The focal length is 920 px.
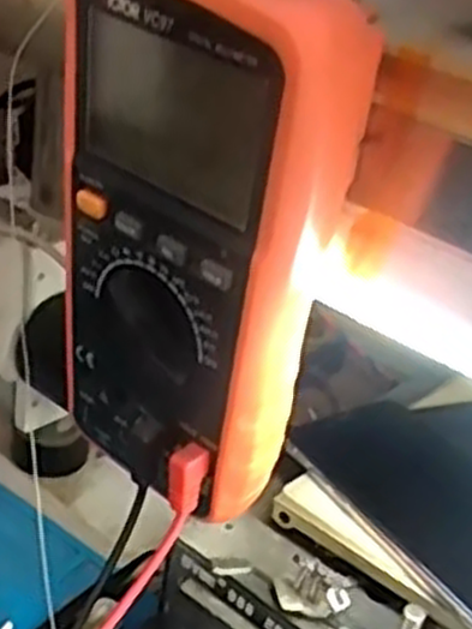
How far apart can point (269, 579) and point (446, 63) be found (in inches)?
8.28

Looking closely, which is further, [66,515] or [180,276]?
[66,515]

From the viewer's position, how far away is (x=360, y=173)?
0.948 feet

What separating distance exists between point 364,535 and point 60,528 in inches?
7.05

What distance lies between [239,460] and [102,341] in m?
0.07

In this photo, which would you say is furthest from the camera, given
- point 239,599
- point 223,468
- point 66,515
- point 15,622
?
point 66,515

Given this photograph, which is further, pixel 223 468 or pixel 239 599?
pixel 239 599

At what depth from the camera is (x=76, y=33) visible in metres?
0.28

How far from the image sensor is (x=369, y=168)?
289mm

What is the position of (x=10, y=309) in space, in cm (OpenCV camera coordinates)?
(-10.0, -0.3, 40.8)

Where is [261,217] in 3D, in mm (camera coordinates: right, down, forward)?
(7, -26, 254)

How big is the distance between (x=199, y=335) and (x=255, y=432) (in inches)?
1.56

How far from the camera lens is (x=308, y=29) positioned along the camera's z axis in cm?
23.1

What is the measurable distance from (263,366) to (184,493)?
0.182ft

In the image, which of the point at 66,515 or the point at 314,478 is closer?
the point at 314,478

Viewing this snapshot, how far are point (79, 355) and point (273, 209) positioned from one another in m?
0.11

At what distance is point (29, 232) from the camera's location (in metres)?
0.41

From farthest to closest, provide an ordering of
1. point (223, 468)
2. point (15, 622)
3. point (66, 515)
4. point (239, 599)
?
point (66, 515)
point (15, 622)
point (239, 599)
point (223, 468)

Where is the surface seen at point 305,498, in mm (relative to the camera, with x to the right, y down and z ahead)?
(30, 79, 395)

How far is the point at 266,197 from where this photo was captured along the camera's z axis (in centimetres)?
25.1

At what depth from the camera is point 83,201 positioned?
0.980 ft

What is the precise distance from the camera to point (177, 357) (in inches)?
11.89

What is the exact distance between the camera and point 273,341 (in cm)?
28.6
